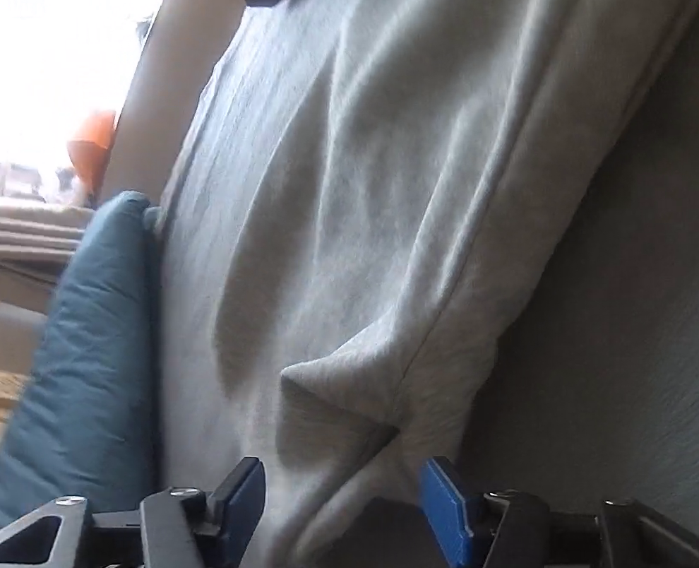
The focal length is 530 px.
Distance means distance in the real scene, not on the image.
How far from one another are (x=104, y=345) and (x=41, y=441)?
152mm

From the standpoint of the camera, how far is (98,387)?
0.580m

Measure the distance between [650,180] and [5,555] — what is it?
0.184 m

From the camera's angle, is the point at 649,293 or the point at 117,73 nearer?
the point at 649,293

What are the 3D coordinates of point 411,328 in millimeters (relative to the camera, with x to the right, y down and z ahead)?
(18, 13, 154)

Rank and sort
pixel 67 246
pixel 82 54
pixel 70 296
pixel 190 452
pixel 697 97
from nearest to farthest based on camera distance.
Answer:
pixel 697 97, pixel 190 452, pixel 70 296, pixel 67 246, pixel 82 54

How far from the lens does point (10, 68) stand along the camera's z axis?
1695 mm

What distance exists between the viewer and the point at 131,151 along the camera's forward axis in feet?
4.714

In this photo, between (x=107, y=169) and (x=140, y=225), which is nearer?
(x=140, y=225)

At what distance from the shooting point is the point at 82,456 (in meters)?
0.515

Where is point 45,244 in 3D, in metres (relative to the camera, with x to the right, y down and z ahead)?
(-0.838, -0.131, 1.285)

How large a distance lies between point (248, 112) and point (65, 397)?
0.412 metres

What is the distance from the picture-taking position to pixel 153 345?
68.5cm

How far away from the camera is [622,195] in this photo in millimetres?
150

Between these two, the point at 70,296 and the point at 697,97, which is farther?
the point at 70,296

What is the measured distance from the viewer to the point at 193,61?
133.5cm

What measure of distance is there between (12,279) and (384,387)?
1477mm

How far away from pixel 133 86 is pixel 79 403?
42.75 inches

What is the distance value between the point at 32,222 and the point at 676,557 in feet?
5.252

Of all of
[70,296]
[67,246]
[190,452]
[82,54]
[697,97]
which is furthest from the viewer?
[82,54]

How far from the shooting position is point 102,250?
733 millimetres

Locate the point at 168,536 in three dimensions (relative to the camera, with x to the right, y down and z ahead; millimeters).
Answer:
(-29, 39, 73)

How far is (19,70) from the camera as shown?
1711 millimetres
